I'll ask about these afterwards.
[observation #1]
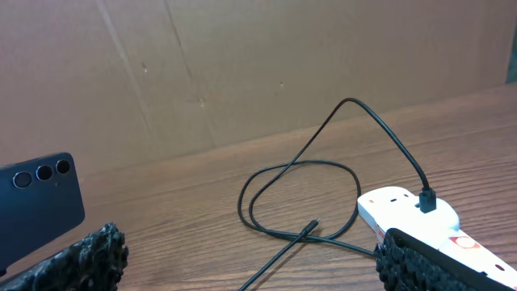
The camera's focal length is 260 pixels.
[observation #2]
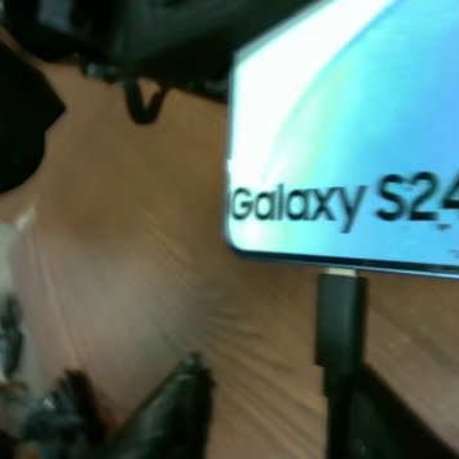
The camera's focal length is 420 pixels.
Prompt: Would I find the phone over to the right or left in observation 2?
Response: right

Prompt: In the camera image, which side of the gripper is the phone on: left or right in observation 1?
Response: left

